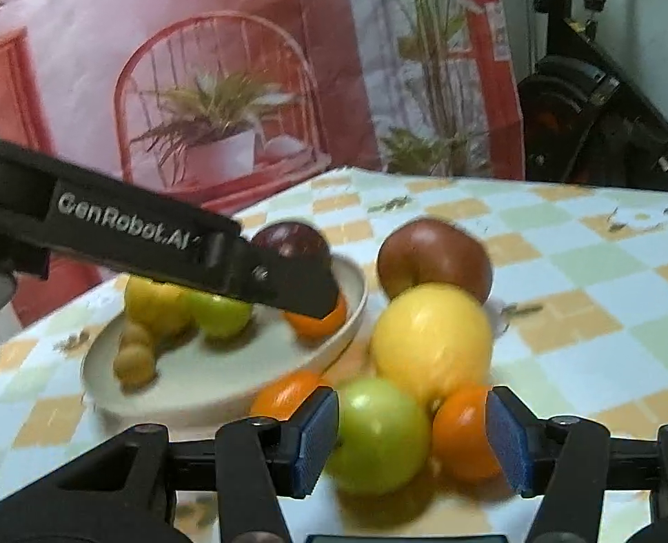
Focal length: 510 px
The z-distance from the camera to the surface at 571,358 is 24cm.
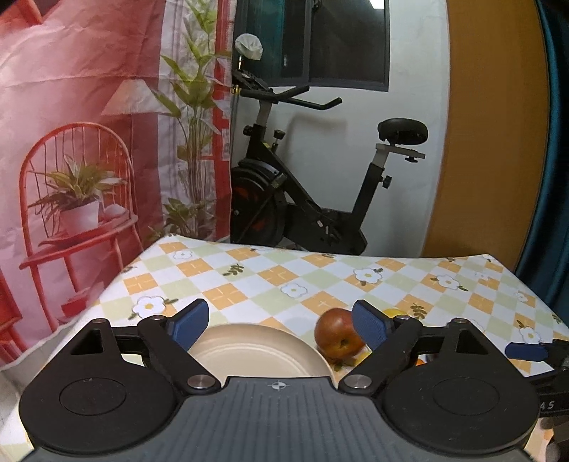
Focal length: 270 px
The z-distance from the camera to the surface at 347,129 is 124cm.
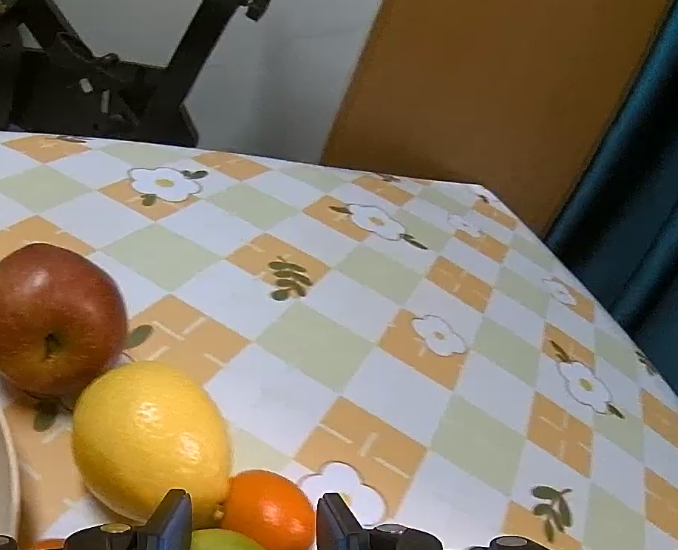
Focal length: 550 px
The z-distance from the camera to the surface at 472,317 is 41cm.
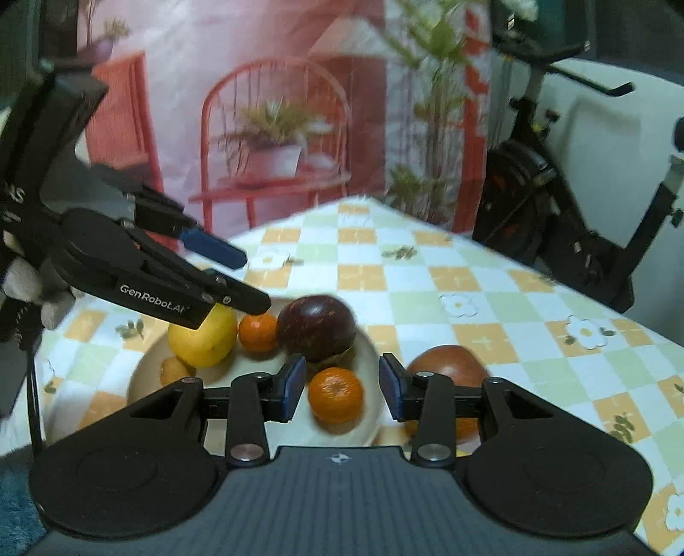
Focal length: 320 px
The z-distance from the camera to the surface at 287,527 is 4cm.
